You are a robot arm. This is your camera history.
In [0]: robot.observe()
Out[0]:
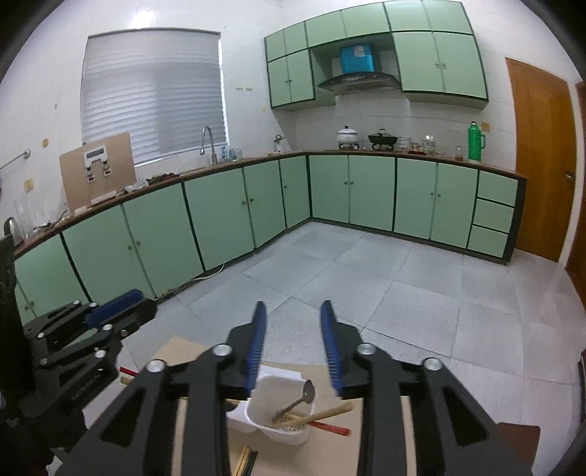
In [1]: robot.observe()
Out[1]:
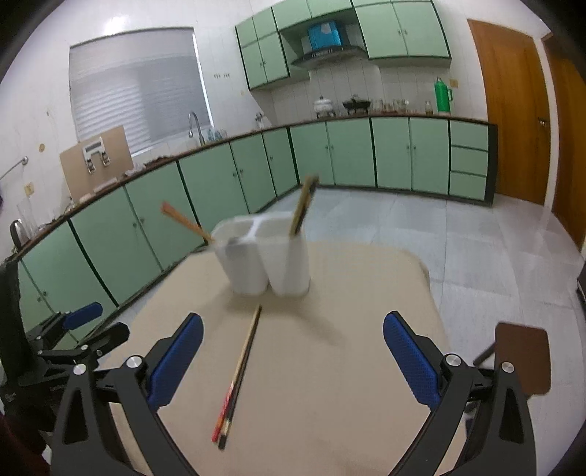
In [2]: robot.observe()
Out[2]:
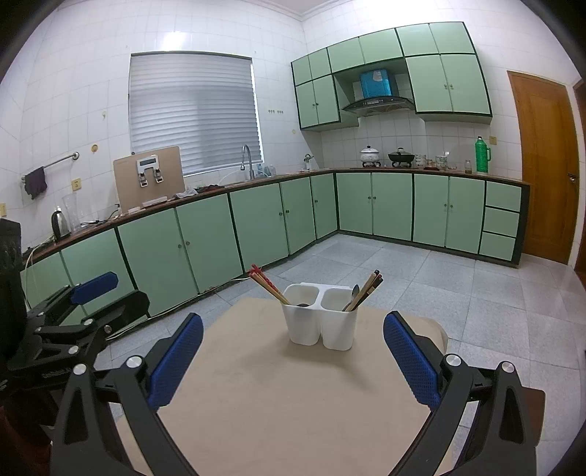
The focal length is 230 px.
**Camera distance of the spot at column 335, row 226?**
2.70 m

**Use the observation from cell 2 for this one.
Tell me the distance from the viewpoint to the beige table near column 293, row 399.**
0.34 m

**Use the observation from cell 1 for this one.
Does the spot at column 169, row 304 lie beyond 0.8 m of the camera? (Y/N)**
N

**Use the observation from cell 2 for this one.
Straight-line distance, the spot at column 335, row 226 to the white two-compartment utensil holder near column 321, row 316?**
2.37 m

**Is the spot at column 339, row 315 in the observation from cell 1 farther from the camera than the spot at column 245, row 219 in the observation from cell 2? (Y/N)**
N

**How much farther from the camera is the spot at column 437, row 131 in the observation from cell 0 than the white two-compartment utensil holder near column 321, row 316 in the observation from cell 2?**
1.28 m

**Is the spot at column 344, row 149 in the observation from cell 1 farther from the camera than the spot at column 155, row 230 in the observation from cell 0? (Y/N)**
Y

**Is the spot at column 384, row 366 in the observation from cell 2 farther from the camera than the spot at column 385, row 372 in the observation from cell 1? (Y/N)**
Y

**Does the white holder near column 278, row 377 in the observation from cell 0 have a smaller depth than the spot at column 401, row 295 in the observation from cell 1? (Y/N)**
Y

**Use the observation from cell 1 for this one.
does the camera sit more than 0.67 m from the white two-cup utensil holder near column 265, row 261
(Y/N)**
N

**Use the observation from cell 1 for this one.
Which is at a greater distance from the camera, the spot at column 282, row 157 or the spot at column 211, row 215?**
the spot at column 282, row 157

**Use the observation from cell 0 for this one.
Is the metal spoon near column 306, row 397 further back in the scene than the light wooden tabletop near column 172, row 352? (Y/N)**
N

